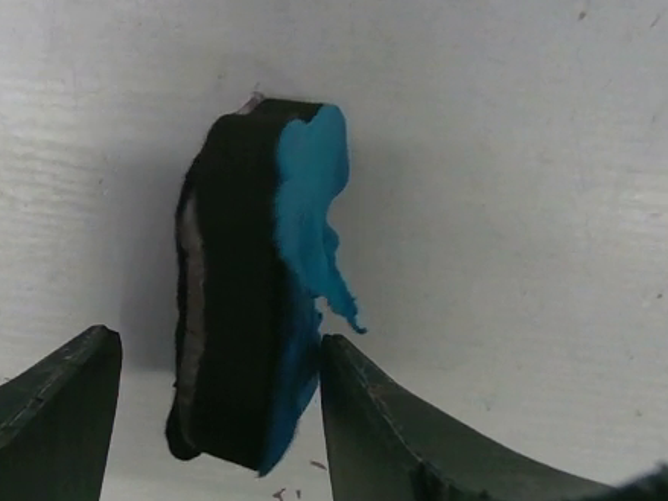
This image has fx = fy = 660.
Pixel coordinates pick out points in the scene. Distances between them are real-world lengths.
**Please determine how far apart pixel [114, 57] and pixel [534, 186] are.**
9 cm

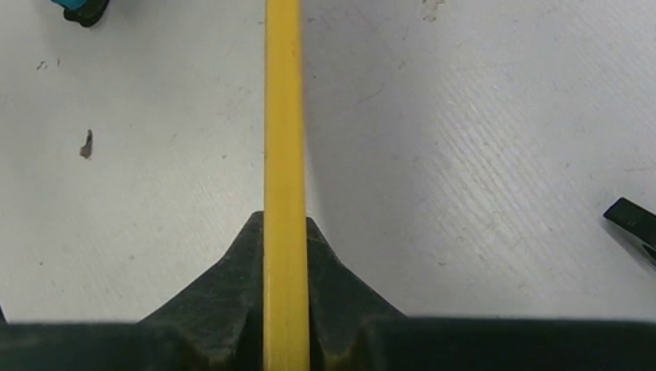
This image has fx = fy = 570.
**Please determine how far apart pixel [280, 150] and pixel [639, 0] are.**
29 cm

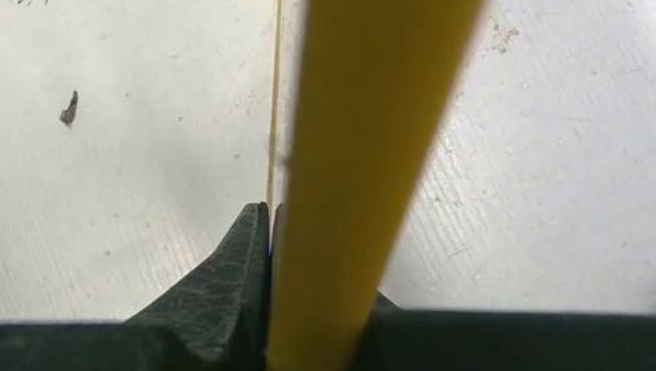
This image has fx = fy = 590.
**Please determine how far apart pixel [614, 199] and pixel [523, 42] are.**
9 cm

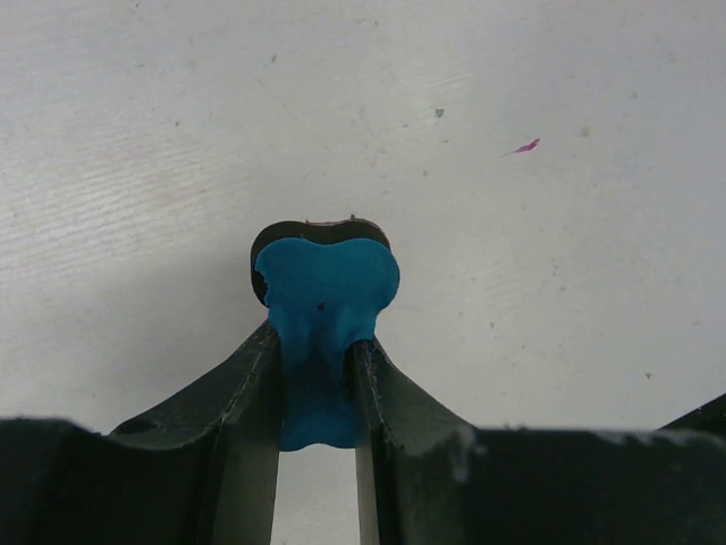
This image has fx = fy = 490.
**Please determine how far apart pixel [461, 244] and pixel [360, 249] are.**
15 cm

